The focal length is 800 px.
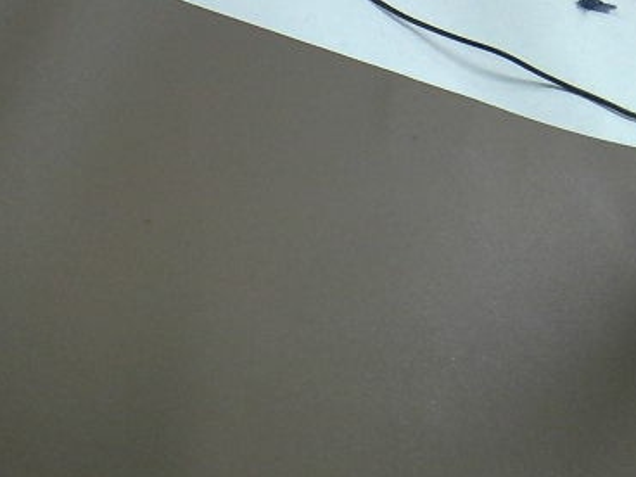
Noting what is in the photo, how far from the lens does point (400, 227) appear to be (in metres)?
0.328

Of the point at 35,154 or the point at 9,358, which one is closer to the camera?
the point at 9,358

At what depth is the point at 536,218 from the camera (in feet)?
1.147

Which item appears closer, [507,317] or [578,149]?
[507,317]

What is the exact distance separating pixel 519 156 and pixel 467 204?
4.1 centimetres

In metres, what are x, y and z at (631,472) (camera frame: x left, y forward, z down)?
(-0.113, 0.295, 0.085)

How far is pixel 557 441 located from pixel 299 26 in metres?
0.332

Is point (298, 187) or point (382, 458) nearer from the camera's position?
point (382, 458)

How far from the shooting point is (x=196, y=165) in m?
0.317

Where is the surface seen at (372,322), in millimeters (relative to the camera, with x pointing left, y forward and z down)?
(-20, 300, 31)

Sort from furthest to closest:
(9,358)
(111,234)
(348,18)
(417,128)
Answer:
(348,18) > (417,128) > (111,234) > (9,358)

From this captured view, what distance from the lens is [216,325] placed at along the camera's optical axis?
11.08 inches

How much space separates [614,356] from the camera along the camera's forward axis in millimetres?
321

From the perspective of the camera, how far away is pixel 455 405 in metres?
0.290

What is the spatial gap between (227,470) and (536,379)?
0.408ft

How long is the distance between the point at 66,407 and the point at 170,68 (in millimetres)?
155

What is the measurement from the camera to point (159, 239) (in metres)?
0.294

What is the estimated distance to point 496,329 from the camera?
1.027 ft

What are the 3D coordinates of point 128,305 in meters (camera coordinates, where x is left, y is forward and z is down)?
(0.066, 0.276, 0.023)

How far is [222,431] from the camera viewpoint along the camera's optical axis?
0.855 feet

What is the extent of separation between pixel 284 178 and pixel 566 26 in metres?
0.360

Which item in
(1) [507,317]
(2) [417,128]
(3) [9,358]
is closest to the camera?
(3) [9,358]

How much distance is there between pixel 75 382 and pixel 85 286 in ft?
0.121
